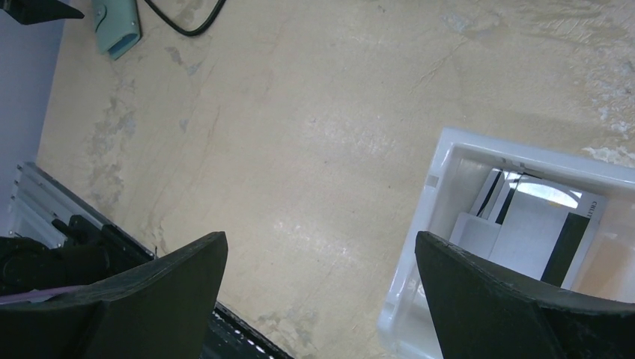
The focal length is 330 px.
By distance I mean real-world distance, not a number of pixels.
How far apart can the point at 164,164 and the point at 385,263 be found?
31.3 cm

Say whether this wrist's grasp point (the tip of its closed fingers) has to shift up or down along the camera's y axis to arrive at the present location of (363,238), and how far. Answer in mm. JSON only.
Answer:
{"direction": "down", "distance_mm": 25}

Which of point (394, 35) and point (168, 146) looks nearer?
point (394, 35)

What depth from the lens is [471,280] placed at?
0.300 ft

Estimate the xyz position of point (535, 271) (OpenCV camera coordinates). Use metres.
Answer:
(0.156, 0.065, 0.237)

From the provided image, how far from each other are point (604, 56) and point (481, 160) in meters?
0.112

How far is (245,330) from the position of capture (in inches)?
14.50

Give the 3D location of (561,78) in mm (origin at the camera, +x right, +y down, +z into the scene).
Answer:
(177, -79, 238)

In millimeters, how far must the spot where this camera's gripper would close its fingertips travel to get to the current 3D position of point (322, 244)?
180

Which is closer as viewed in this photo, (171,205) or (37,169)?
(171,205)

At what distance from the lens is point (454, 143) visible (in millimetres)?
200

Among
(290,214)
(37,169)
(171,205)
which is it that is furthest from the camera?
(37,169)

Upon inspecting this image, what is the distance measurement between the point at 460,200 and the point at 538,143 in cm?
7.0

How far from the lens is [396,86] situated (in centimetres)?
29.4

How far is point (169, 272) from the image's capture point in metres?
0.092

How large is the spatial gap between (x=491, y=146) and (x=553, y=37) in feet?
0.404

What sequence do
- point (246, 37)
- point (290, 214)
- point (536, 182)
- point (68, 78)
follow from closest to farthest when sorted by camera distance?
point (536, 182) < point (290, 214) < point (246, 37) < point (68, 78)

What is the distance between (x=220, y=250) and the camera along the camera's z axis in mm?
137

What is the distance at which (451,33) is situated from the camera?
27.3 cm

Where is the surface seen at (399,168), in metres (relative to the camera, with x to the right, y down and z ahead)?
(0.068, -0.014, 0.291)

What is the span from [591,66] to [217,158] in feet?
1.177

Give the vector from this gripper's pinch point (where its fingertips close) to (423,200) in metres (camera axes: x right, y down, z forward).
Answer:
(0.066, -0.015, 0.060)

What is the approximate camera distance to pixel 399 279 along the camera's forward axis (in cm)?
21.5

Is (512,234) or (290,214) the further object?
(290,214)

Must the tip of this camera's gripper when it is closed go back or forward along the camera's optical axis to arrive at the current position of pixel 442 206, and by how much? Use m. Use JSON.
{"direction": "forward", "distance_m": 0.081}

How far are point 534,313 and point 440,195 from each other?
5.89 inches

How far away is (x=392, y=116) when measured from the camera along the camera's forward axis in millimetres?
294
